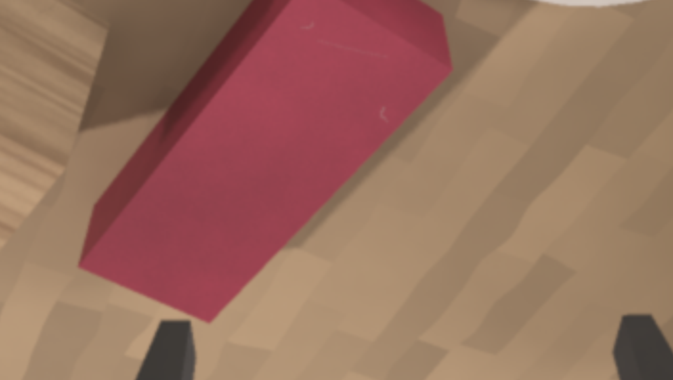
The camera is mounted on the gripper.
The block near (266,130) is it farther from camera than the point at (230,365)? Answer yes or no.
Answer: No.
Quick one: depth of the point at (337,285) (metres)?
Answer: 0.293 metres.
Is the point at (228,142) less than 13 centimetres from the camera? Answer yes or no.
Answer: No.
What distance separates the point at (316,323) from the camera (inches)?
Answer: 12.0 inches.
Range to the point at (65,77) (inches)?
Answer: 8.2 inches.
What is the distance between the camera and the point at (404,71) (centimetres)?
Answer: 21.3 centimetres.
